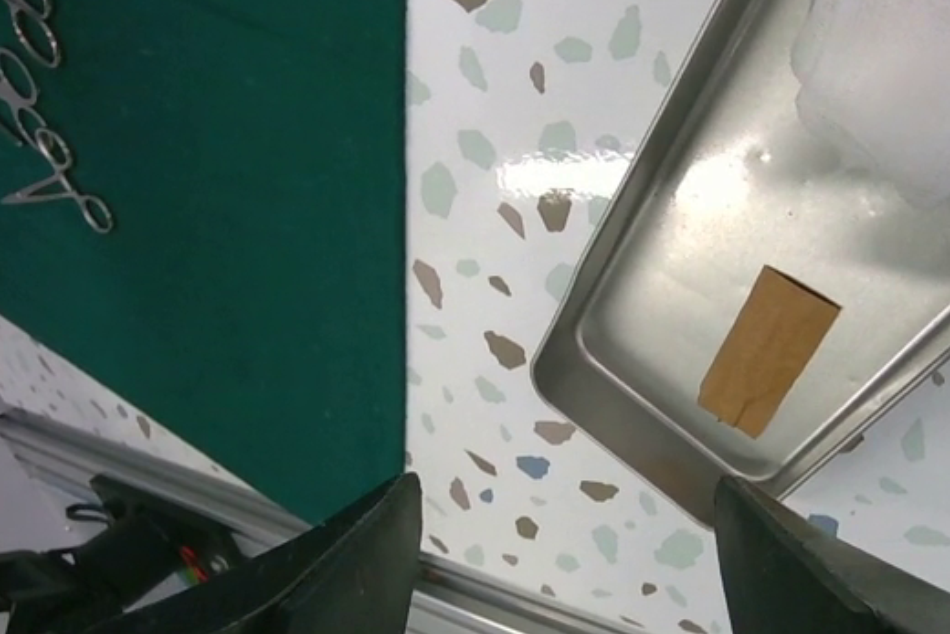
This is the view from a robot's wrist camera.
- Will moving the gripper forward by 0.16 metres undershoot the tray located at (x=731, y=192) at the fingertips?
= no
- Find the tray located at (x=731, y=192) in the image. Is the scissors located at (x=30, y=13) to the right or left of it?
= left
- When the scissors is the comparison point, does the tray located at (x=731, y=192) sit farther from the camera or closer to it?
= closer
